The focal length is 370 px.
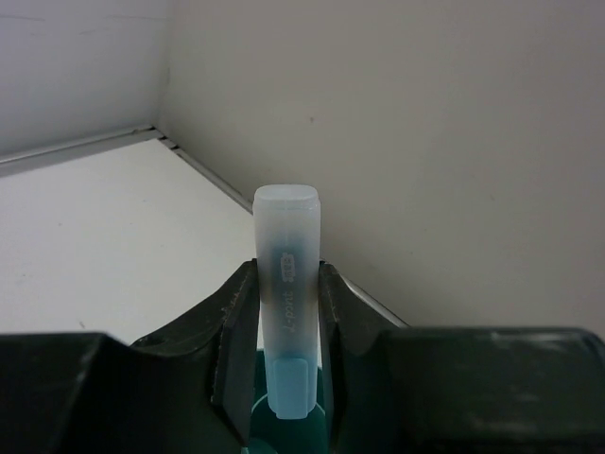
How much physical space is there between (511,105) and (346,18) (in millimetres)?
215

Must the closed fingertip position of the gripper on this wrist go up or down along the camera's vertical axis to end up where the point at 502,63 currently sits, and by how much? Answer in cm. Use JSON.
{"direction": "up", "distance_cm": 18.8}

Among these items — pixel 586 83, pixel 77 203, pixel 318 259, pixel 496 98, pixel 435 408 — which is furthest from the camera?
pixel 77 203

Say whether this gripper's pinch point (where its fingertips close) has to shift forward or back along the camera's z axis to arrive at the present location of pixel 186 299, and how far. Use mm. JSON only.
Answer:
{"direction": "forward", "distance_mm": 261}

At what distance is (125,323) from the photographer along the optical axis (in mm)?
363

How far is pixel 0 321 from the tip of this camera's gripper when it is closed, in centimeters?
31.9

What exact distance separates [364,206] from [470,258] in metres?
0.16

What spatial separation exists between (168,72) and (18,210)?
334 mm

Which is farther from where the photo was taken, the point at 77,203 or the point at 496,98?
the point at 77,203

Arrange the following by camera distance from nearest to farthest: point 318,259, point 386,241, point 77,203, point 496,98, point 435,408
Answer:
point 435,408 < point 318,259 < point 496,98 < point 77,203 < point 386,241

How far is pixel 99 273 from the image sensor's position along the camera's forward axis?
1.280 feet

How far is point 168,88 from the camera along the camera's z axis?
63.3 cm

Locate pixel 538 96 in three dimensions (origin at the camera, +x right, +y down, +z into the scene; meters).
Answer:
(0.238, -0.135, 0.376)

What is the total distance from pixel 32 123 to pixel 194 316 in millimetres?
543

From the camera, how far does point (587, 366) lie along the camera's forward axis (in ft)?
0.10

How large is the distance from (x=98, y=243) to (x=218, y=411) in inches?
15.96

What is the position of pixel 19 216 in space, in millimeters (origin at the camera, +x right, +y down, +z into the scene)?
(-314, -12, 401)

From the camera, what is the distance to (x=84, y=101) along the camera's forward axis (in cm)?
53.1

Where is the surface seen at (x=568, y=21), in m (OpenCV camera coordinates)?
(0.244, -0.192, 0.342)

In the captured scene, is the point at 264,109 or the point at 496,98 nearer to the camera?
the point at 496,98

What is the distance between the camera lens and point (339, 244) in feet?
1.91

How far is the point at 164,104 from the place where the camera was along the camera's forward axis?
65.3 cm

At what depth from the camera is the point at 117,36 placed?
51.5 cm

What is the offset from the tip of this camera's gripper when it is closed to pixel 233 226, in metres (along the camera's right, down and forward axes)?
(-0.096, -0.020, 0.372)

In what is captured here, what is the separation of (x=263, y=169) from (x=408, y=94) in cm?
25.8

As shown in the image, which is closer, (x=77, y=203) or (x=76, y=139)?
(x=77, y=203)

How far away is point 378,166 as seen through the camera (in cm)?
49.7
